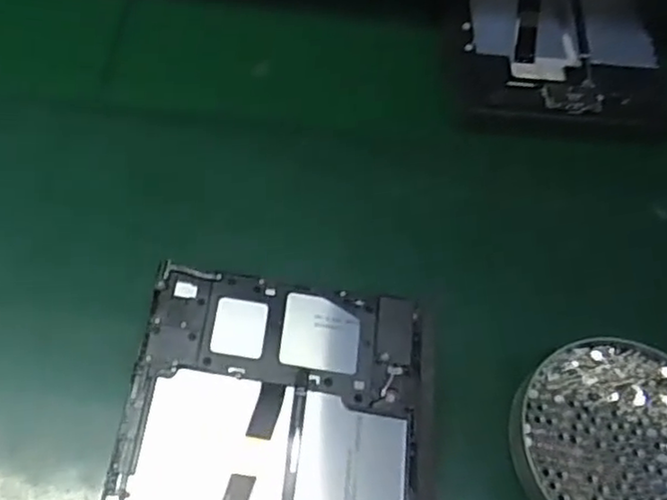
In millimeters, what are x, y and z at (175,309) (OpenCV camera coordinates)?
(-88, 33, 367)

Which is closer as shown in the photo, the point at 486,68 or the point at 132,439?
the point at 132,439

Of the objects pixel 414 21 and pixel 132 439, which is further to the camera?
pixel 414 21

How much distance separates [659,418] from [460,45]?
0.887 feet

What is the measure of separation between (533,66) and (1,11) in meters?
0.392

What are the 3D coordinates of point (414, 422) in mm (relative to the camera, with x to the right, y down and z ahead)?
(40, 89, 361)

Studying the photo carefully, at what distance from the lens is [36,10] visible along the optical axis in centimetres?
47.8

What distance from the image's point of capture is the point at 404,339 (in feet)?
1.240

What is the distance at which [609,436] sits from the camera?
1.258ft

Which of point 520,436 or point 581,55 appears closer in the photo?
point 520,436

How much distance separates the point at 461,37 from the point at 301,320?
25.0 cm

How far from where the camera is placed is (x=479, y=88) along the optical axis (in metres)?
0.481

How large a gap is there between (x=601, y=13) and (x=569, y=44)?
0.139ft

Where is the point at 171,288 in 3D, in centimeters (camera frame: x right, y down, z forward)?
(-9.2, 2.2, 37.2)

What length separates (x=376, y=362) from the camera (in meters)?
0.372

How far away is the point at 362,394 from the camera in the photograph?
0.363 m

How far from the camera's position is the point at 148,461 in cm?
34.7

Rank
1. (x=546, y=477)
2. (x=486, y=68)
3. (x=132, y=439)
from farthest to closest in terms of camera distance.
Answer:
(x=486, y=68) → (x=546, y=477) → (x=132, y=439)

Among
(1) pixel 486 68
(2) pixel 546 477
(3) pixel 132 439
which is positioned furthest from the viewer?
(1) pixel 486 68

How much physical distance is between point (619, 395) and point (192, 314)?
0.237 meters

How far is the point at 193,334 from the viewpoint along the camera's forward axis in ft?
1.190

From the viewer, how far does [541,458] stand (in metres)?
0.371

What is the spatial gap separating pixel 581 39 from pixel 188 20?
0.287 m
